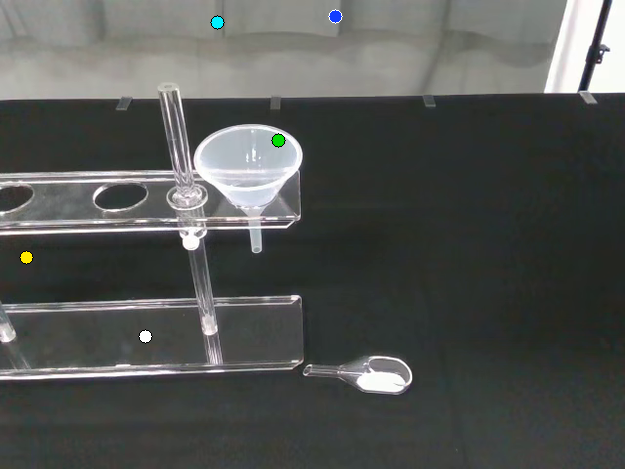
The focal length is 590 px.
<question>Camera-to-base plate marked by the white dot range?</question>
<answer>63.7 cm</answer>
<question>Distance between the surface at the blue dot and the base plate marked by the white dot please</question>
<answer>90.7 cm</answer>
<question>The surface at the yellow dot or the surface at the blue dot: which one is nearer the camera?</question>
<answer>the surface at the yellow dot</answer>
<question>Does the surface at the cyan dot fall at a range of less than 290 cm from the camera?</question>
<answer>yes</answer>
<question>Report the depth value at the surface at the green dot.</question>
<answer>52.2 cm</answer>
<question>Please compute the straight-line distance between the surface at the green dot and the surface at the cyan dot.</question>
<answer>88.2 cm</answer>
